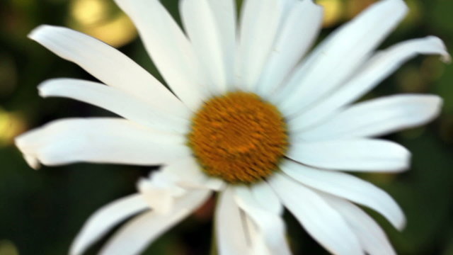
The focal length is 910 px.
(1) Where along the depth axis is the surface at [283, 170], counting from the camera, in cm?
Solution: 16.6 cm
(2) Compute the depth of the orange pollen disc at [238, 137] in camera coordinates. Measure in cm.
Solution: 16.8 cm
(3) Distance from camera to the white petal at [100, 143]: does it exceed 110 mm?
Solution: yes
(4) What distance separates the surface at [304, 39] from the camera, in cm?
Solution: 17.2 cm
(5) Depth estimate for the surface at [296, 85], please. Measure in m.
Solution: 0.175 m
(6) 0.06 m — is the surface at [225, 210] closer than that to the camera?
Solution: no
